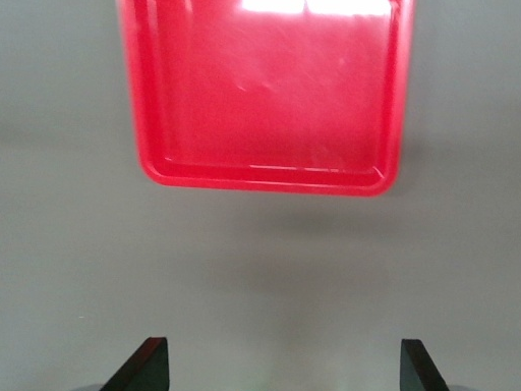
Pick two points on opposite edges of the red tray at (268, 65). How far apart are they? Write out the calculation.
True size ≈ 33.2 cm
Edges: (129, 71), (406, 79)
Size in pixels = √((406 − 129)² + (79 − 71)²) = 277 px
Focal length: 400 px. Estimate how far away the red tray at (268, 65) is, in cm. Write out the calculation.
Depth = focal length × true size ÷ size in pixels = 400 × 33.2 ÷ 277 = 47.9 cm
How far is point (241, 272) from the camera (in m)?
0.59
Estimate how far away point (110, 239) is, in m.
0.59
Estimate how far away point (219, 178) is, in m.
0.52
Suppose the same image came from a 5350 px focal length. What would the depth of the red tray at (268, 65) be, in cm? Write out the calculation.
Depth = focal length × true size ÷ size in pixels = 5350 × 33.2 ÷ 277 = 641.2 cm
